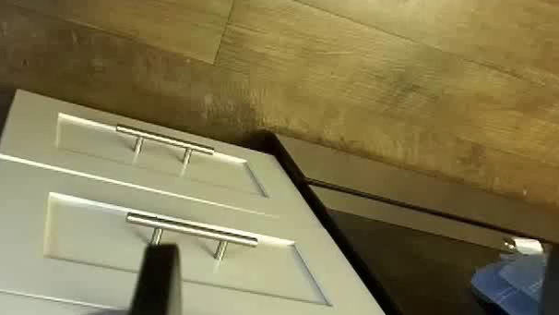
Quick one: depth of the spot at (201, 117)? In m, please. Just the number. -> 1.35
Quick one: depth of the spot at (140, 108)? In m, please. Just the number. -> 1.31
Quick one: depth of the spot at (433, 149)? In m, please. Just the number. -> 1.51
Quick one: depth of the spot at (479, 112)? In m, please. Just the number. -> 1.50
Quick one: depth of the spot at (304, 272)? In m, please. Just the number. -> 0.84
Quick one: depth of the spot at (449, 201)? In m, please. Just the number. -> 1.36
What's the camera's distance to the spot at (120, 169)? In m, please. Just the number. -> 0.96
